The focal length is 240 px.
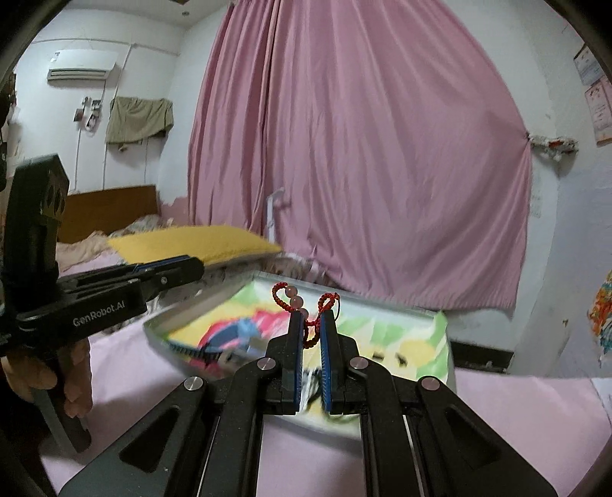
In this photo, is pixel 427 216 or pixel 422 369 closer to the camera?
pixel 422 369

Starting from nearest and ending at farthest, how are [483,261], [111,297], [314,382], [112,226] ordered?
[111,297] < [314,382] < [483,261] < [112,226]

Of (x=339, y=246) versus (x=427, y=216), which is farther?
(x=339, y=246)

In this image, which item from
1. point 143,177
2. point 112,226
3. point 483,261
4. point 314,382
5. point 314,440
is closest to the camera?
point 314,440

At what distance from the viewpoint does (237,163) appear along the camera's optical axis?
152.9cm

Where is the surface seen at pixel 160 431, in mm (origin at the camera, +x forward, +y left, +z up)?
(43, 43, -50)

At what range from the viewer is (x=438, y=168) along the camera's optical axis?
0.99 meters

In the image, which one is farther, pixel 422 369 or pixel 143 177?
pixel 143 177

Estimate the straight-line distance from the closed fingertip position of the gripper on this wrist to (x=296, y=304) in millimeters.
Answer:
16

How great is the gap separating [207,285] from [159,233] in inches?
10.43

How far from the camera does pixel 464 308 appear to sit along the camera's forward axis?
108.2 centimetres

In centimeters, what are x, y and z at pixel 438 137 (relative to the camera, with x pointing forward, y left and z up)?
(94.2, -66.3, 60.7)

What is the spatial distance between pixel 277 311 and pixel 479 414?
32.7 cm

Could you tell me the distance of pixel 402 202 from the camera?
1.13 meters

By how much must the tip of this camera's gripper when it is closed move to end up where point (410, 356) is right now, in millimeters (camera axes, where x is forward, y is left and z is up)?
(142, -134, -94)

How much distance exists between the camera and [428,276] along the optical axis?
116.7cm

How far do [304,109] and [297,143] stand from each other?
0.23 meters

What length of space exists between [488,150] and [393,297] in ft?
3.25

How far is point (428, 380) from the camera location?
0.209 feet

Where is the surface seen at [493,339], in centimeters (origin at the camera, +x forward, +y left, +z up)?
(104.5, -114.4, -50.4)

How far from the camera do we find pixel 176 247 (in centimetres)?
64.0

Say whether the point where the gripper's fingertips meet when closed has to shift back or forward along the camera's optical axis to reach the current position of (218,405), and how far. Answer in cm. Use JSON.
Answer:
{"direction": "back", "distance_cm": 6.9}

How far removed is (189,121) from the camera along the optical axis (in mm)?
1791

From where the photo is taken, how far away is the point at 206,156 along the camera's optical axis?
5.491ft

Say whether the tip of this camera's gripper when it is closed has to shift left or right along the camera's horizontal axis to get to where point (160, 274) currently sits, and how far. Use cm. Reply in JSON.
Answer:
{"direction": "left", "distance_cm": 9.6}

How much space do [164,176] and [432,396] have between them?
2798 mm

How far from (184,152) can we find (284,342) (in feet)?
7.85
